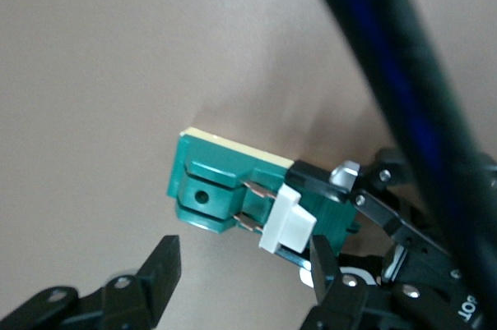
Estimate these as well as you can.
**Is the white slider located at (288, 218) left or right of the robot hand? Tell me briefly.**
Right!

**What's the depth of the white slider located at (288, 218) in this frame? Tell me briefly.**
17.5cm or so.

